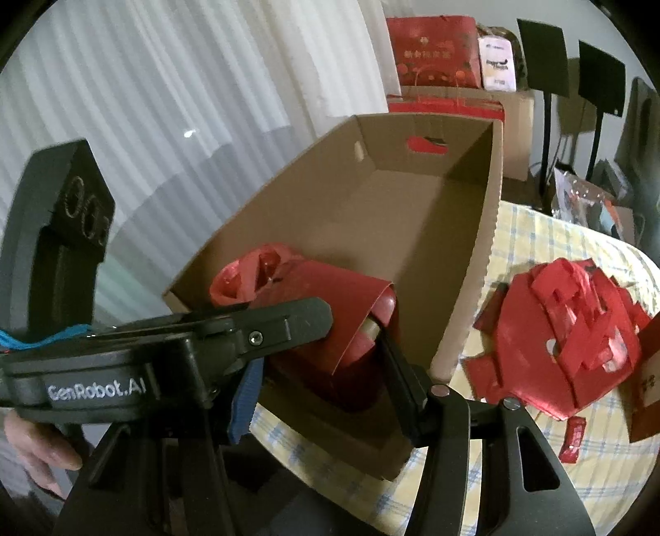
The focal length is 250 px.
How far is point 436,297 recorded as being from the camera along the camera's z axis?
235 millimetres

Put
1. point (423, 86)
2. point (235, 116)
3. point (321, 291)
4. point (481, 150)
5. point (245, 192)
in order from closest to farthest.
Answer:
1. point (321, 291)
2. point (481, 150)
3. point (235, 116)
4. point (245, 192)
5. point (423, 86)

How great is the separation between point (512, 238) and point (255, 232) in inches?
12.19

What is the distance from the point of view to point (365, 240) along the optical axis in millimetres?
316

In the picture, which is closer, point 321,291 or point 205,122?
point 321,291

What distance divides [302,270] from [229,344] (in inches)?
2.90

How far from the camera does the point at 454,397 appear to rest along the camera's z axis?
69mm

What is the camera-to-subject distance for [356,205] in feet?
1.203

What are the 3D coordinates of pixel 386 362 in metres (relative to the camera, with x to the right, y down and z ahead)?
(0.027, 0.038, 0.102)

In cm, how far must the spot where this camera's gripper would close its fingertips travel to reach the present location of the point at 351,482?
13.6

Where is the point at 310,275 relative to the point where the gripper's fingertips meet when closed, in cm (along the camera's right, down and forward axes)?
(-0.8, -3.6, 0.4)

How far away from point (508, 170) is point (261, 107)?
657 millimetres

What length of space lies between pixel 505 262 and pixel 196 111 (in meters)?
0.470

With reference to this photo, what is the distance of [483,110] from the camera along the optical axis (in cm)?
39.4

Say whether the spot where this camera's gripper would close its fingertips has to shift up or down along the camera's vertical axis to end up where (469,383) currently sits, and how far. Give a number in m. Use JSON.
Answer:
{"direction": "down", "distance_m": 0.058}

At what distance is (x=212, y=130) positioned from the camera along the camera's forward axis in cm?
33.4

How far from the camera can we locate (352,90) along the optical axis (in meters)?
0.366

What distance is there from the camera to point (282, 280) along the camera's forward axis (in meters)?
0.140

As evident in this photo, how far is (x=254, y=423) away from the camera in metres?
0.212

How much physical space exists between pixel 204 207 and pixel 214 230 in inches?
2.13

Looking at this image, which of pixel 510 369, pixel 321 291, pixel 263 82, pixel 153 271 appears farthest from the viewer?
pixel 153 271

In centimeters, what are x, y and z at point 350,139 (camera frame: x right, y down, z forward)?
(4.1, -20.6, 35.3)

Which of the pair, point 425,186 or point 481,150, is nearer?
point 481,150

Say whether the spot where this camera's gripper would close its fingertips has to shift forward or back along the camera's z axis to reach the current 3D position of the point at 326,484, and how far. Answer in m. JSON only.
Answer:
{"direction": "forward", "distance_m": 0.028}

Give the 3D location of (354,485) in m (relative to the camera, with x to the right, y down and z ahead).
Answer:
(0.025, 0.171, 0.151)

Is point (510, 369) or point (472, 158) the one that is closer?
point (510, 369)

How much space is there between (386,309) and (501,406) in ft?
0.234
